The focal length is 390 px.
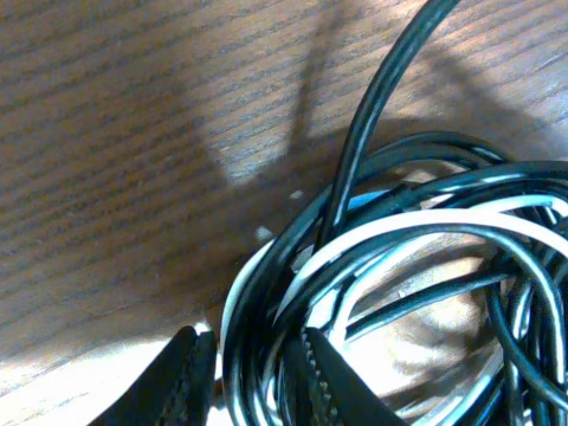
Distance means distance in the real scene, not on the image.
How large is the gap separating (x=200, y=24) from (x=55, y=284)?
0.070m

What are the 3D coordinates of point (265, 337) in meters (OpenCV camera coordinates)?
(-0.005, 0.032, 0.098)

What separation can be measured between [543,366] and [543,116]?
0.244 feet

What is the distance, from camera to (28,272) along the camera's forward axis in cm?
8.5

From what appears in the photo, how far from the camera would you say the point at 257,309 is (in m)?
0.095

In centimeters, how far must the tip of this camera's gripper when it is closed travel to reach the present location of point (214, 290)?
1.8

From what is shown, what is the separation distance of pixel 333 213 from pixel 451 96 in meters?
0.050

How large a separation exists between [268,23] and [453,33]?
51 mm

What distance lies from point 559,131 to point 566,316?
56mm

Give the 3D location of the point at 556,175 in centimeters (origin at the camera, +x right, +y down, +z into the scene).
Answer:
(6.9, -0.9, 10.3)

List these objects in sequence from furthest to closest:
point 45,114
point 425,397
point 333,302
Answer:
point 425,397, point 333,302, point 45,114

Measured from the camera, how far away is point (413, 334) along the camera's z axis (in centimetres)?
13.0

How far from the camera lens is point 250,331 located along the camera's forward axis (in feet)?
0.316

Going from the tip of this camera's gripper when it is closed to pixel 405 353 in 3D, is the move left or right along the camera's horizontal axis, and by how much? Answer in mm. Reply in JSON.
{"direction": "right", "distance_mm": 49}

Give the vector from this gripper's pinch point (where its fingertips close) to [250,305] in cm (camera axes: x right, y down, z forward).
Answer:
(0.1, -1.1, 0.0)

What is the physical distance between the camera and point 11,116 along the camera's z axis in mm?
75

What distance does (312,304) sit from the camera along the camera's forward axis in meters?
0.096

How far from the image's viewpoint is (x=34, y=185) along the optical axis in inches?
3.17

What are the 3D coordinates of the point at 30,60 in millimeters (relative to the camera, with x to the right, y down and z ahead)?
(-52, -31, 74)

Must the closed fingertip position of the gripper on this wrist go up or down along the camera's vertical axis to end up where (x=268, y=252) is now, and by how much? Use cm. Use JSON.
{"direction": "up", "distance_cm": 2.4}

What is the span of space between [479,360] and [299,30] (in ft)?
0.418

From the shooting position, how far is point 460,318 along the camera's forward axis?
135mm

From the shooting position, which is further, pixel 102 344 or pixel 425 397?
pixel 425 397

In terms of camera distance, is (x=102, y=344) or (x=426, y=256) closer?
(x=102, y=344)

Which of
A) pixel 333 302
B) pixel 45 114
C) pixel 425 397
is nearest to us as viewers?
pixel 45 114

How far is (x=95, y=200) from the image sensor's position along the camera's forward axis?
8.6 cm

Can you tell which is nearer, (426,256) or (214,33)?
(214,33)
